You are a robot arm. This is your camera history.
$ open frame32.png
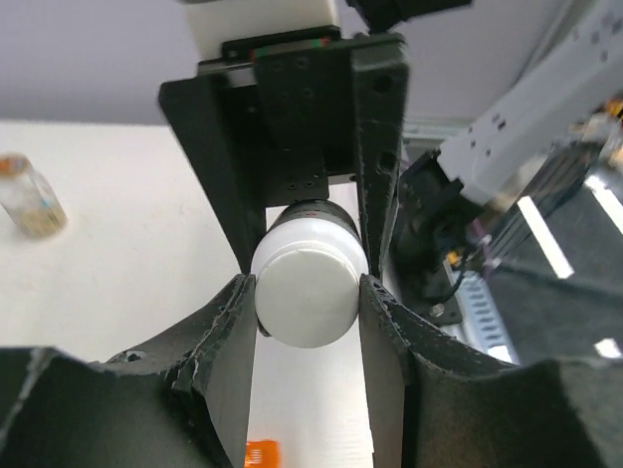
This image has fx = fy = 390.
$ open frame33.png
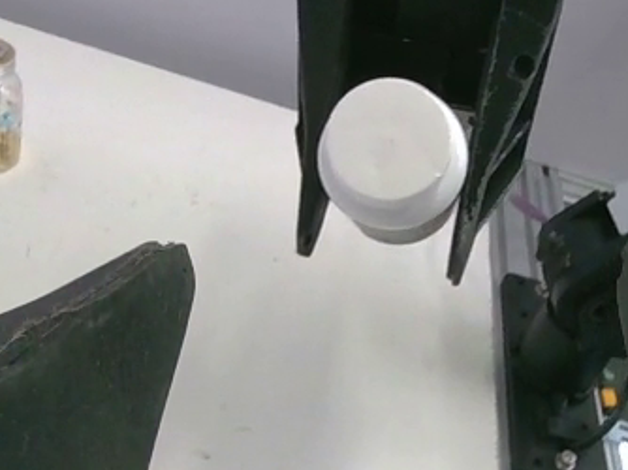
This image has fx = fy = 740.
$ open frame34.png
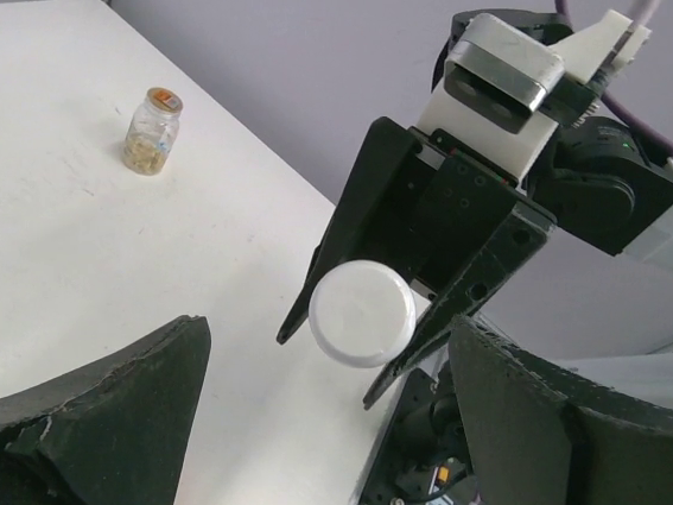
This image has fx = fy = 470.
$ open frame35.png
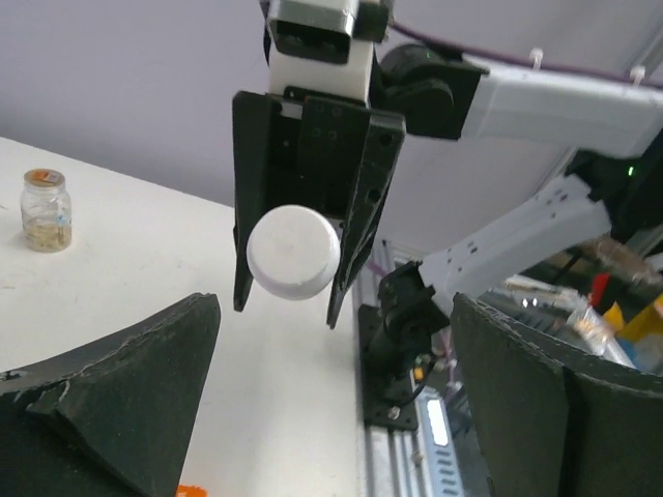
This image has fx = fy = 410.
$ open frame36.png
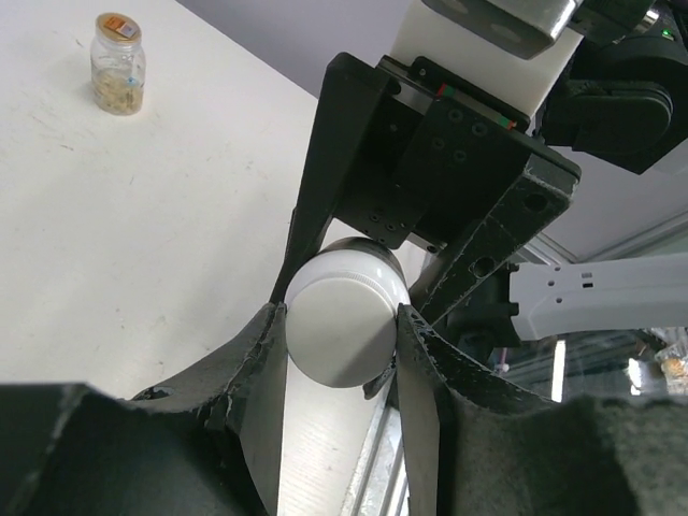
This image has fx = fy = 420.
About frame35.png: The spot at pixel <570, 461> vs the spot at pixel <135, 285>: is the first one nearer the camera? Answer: Yes.
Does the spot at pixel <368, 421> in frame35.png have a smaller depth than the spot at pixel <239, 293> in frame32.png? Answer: No.
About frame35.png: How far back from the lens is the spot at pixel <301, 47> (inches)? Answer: 9 inches.
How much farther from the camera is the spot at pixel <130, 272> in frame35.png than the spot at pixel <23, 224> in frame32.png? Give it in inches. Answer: 3 inches.
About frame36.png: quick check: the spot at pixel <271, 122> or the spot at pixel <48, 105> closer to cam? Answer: The spot at pixel <48, 105>.
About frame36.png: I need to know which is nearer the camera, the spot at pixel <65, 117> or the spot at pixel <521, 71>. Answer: The spot at pixel <521, 71>.
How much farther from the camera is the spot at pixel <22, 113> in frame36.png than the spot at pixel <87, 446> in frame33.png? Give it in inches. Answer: 12 inches.
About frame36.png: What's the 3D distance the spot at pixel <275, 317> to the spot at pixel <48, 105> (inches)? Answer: 18 inches.
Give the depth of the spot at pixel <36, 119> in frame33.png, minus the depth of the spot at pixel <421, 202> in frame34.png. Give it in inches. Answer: 16 inches.
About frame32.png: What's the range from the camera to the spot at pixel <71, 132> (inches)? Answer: 23 inches.
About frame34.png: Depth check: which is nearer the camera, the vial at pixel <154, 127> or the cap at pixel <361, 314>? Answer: The cap.
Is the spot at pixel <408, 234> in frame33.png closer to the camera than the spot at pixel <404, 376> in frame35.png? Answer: Yes.
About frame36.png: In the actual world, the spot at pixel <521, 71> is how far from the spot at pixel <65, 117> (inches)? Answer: 18 inches.
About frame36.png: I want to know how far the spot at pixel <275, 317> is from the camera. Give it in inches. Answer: 5 inches.
